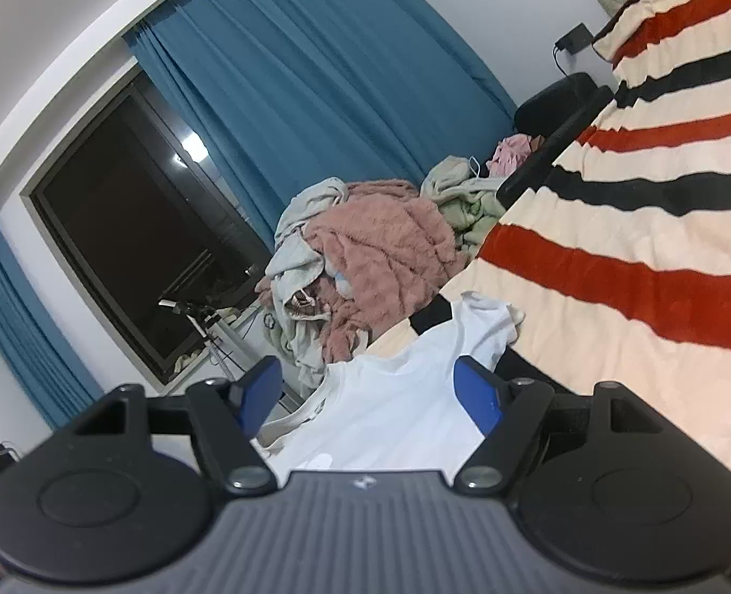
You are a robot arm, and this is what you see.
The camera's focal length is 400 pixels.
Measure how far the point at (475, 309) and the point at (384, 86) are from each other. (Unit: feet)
5.0 feet
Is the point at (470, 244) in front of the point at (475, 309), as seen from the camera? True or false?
false
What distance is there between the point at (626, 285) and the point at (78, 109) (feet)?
7.9 feet
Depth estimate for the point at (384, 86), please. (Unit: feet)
5.7 feet
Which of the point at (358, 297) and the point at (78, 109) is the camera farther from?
the point at (78, 109)
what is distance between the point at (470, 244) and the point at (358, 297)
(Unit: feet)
1.5 feet
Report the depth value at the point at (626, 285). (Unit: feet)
1.3 feet
